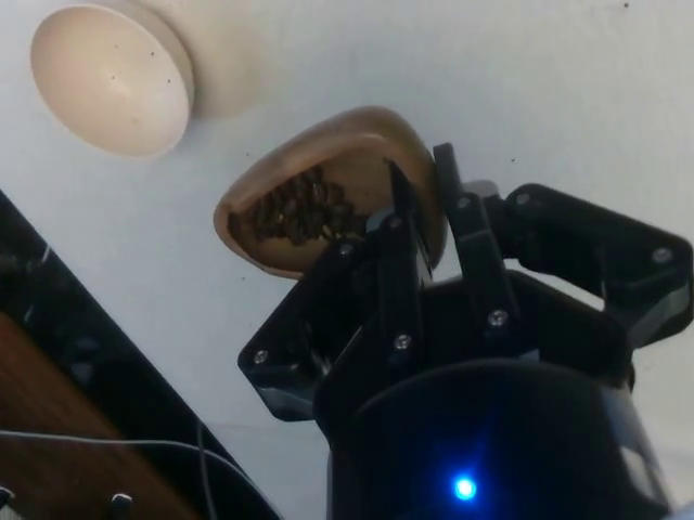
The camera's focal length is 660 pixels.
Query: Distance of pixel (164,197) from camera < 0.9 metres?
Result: yes
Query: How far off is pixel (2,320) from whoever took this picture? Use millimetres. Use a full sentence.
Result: Relative to the camera, pixel (2,320) sits at a depth of 855 millimetres.
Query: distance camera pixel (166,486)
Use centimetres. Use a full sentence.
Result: From the lens, pixel (166,486) is about 106.7 centimetres away.
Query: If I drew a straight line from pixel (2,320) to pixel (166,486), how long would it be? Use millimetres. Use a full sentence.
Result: Measured point to point, pixel (2,320) and pixel (166,486) are 385 millimetres apart.
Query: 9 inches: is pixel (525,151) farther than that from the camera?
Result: yes
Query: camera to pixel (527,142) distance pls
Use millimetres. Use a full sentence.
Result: The estimated depth of pixel (527,142) from the camera is 492 millimetres.
